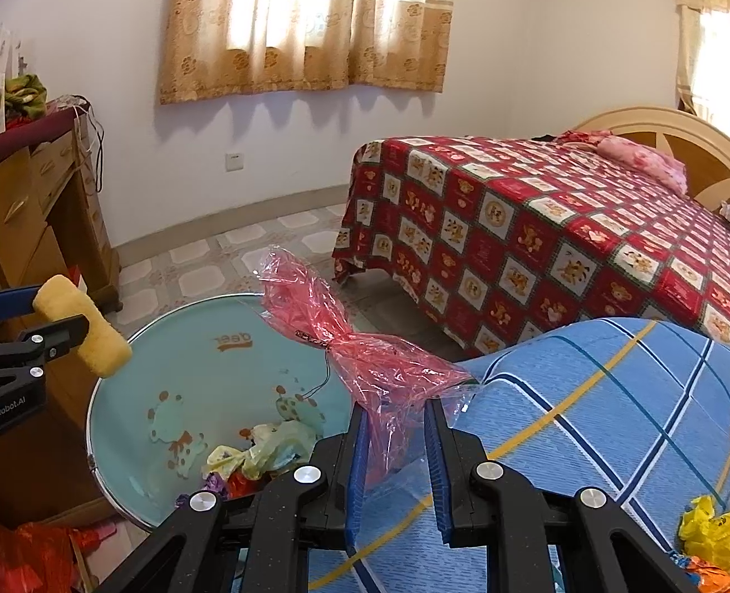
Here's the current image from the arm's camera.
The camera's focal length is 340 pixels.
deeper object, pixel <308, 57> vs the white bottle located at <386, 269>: Not in the image.
red plastic bag position in the image: <353, 348>
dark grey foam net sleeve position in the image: Can't see any dark grey foam net sleeve.
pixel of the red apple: No red apple visible.
